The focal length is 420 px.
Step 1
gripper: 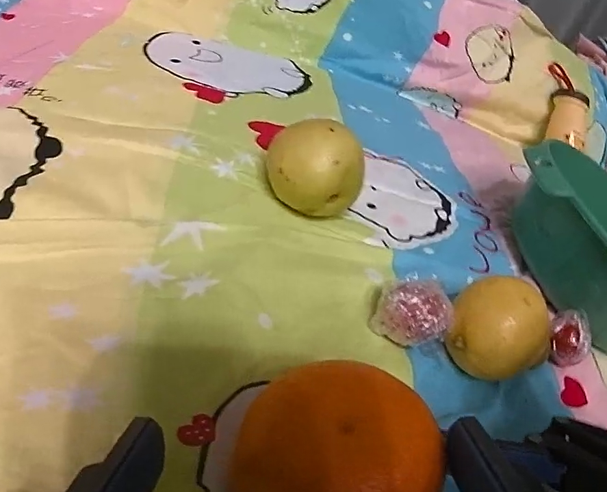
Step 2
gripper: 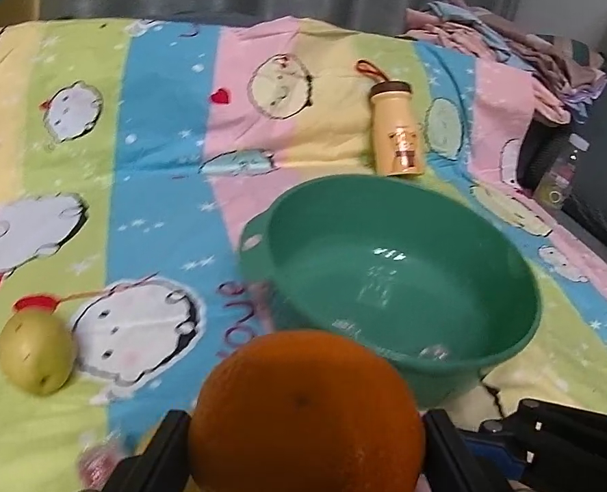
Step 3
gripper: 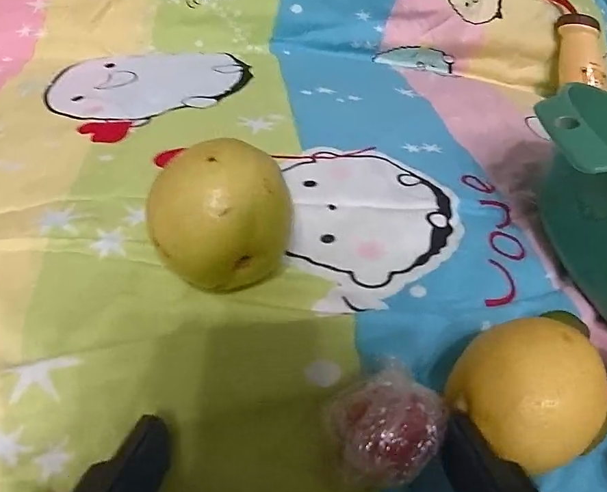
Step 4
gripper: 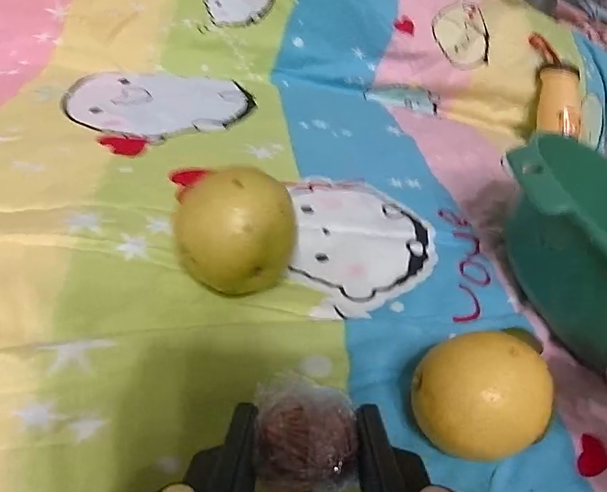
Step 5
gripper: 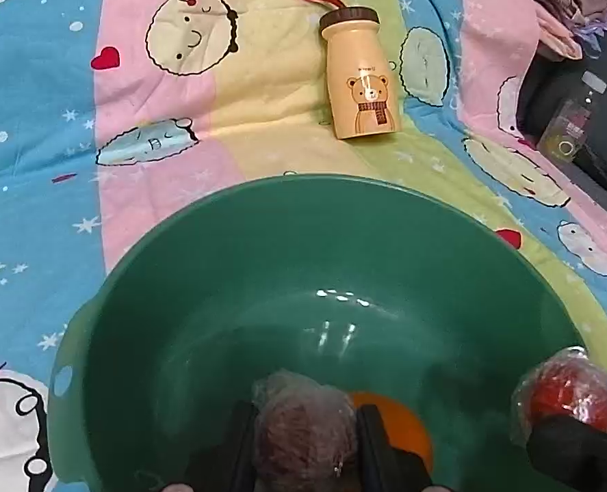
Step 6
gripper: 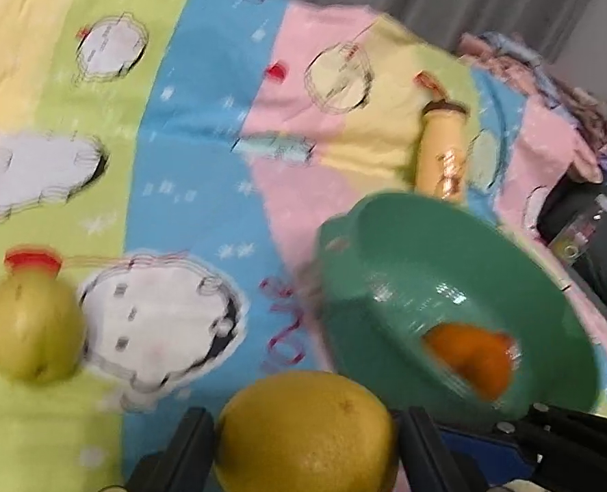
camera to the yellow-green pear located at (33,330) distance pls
~15.3 centimetres
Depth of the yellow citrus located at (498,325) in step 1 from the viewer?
~17.2 centimetres
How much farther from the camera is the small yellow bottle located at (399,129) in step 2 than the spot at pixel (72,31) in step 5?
24.0 centimetres
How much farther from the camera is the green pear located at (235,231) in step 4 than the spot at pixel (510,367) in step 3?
6.2 centimetres
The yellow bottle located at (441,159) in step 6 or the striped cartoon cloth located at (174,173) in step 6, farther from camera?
the yellow bottle
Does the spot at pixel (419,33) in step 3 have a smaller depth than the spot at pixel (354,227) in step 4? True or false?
false
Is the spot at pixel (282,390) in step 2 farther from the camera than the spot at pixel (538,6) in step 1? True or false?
false
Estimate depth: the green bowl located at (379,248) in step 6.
~31.4 centimetres
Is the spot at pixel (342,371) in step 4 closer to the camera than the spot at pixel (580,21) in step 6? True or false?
true
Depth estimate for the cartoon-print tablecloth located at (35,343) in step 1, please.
~12.7 centimetres
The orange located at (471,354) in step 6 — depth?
~22.6 centimetres
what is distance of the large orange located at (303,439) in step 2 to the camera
~8.5 centimetres
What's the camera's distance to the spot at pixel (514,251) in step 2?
~31.1 centimetres
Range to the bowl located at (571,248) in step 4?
~19.1 centimetres
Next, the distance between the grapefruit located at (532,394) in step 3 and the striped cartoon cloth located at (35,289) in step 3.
~17.7 centimetres
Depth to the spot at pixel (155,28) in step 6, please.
~40.5 centimetres
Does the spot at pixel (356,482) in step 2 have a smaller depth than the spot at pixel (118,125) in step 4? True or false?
true
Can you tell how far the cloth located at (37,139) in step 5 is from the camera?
~34.2 centimetres
